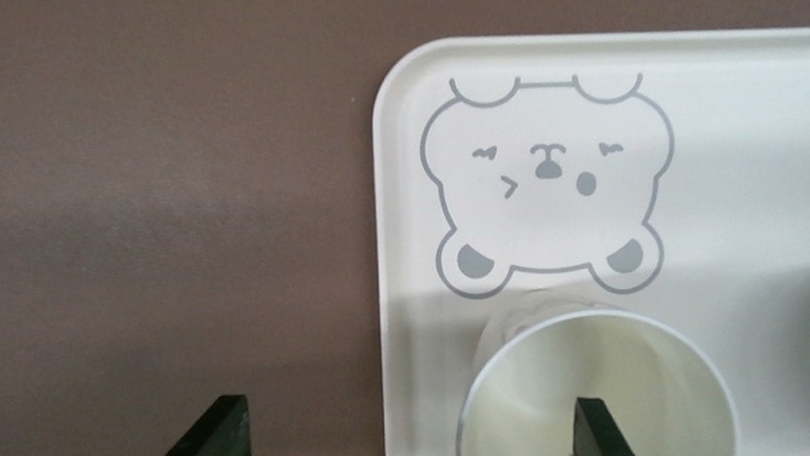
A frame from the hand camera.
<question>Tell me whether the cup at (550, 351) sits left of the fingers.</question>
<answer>nope</answer>
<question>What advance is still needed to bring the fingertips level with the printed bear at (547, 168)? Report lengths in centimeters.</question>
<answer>Around 7.1cm forward.</answer>
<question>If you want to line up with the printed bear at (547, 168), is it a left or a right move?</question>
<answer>Confirmed: right.</answer>
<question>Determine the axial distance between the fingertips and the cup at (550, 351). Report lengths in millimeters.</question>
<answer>Approx. 64mm.</answer>
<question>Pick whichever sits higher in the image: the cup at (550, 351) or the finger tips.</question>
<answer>In the image, the cup at (550, 351) appears higher than the finger tips.</answer>
